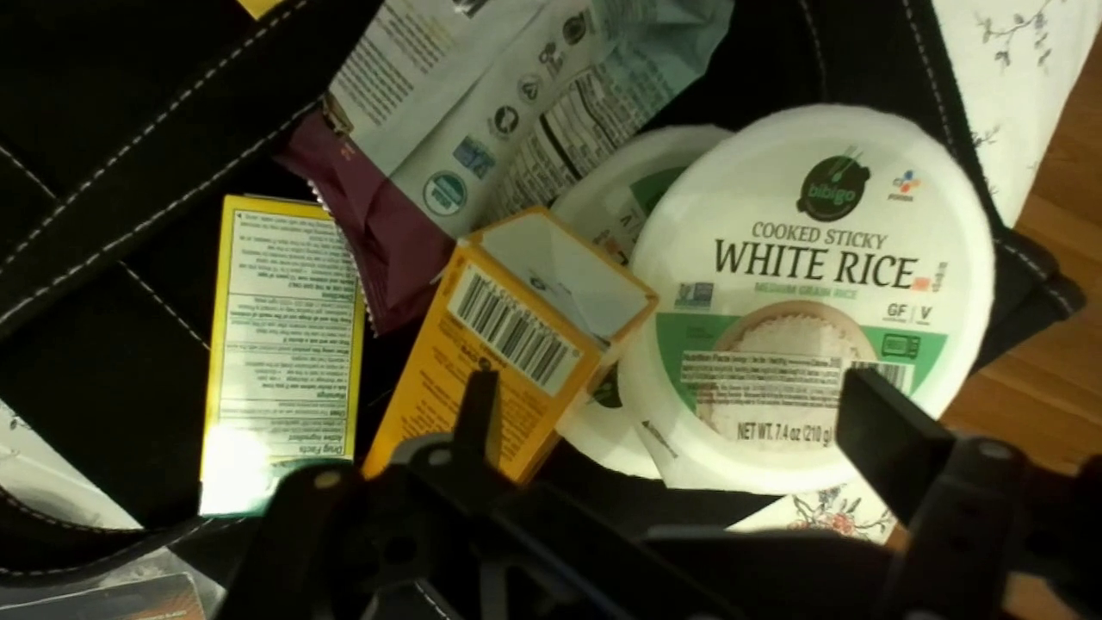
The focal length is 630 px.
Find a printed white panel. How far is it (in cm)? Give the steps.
Location: (285, 345)
Edge pixels: (280, 455), (299, 217)
Size in pixels = √((299 − 280)² + (455 − 217)²) = 239 px
Actual size ≈ 8.0 cm
Depth = focal length × actual size / size in pixels = 630 × 8.0 / 239 = 21.1 cm
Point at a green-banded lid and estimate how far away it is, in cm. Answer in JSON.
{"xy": [808, 257], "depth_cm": 21.4}
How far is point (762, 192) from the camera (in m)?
0.204
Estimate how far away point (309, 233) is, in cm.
21.1
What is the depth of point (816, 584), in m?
0.086
